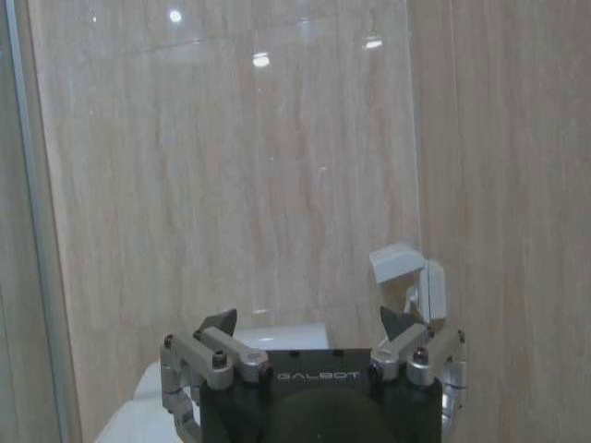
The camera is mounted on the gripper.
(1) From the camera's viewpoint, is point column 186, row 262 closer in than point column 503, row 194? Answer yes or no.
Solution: No.
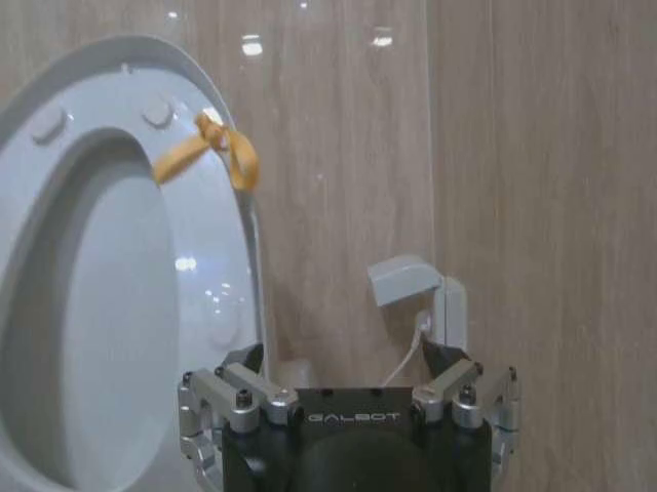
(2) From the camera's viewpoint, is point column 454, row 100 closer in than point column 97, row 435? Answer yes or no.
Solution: No.
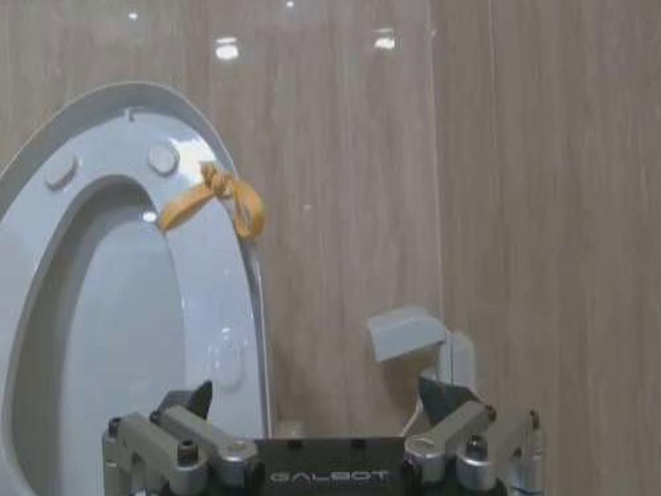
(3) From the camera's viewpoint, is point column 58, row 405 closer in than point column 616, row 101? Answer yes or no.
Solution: No.
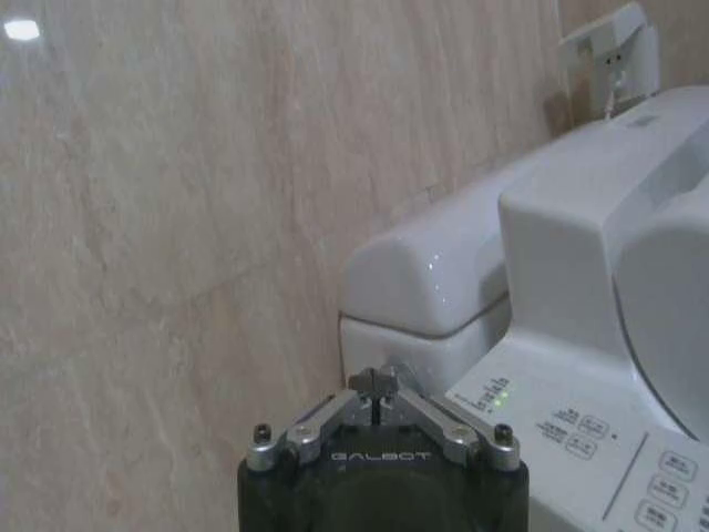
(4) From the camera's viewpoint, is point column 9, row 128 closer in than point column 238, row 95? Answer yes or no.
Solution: Yes.
